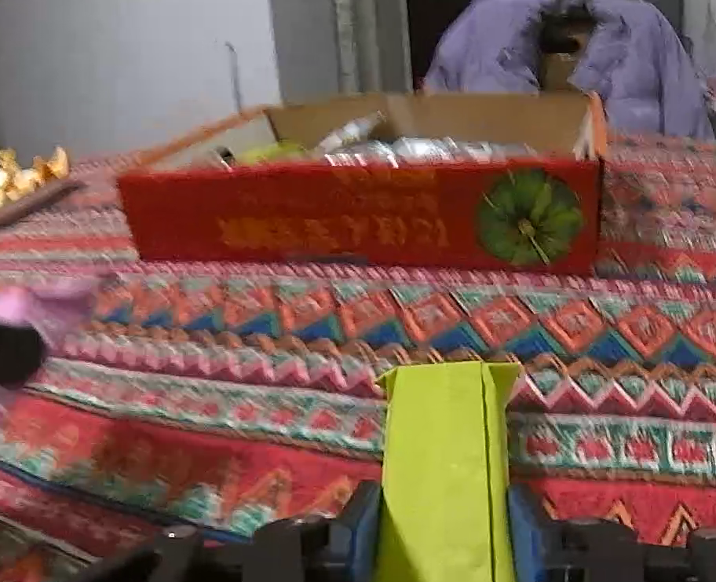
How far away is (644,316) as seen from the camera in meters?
0.27

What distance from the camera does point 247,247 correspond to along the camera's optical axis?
37.8 centimetres

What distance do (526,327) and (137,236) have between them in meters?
0.29

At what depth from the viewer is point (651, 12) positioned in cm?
101.2

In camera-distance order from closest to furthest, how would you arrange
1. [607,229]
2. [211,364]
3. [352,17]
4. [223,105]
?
[211,364], [607,229], [223,105], [352,17]

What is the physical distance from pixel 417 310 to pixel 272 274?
10.8 cm

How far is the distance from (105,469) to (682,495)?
0.22 metres

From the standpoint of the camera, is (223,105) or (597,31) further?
(223,105)

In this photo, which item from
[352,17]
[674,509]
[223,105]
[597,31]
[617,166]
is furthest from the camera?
[352,17]

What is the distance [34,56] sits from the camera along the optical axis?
10.351 ft

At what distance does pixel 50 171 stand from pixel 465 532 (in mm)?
702

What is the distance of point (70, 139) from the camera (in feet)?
11.06

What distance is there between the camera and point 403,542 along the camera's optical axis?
11.7cm

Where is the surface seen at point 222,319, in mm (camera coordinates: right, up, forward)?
(-76, -15, 322)

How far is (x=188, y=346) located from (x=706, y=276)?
292 millimetres

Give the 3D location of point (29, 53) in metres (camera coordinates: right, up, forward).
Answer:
(-2.181, 1.577, 3.154)

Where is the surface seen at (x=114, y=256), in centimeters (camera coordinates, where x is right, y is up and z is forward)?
(-19.8, 3.2, 44.6)

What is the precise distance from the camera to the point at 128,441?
0.24 metres

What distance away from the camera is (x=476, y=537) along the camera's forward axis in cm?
11.4

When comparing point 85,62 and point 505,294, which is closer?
point 505,294

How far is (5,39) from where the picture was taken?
3.17 meters

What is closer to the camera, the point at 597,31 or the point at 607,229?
the point at 607,229

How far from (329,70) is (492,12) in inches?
92.23
